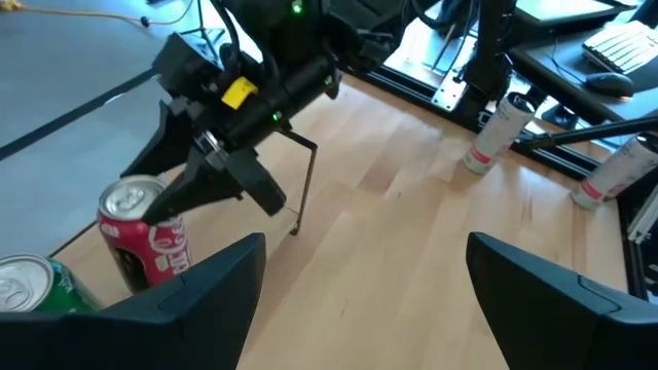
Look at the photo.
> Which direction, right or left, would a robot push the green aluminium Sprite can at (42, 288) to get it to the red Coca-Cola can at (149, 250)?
right
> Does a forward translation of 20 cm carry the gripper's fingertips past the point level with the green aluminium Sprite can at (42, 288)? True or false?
true
